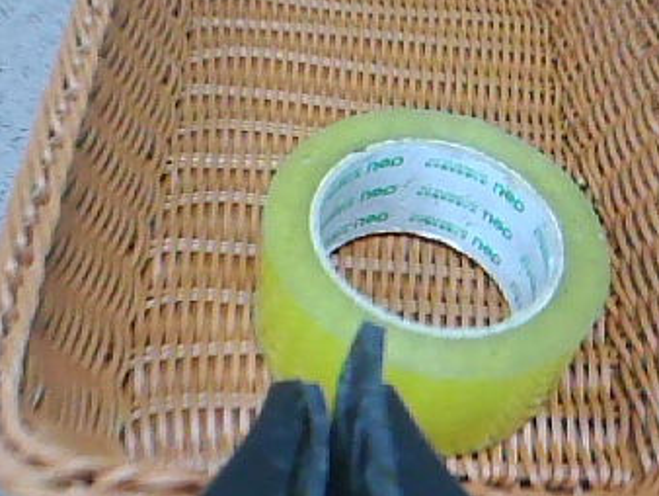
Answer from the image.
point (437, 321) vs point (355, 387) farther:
point (437, 321)
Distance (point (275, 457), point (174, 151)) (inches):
12
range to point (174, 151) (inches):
15
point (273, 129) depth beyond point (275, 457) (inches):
12
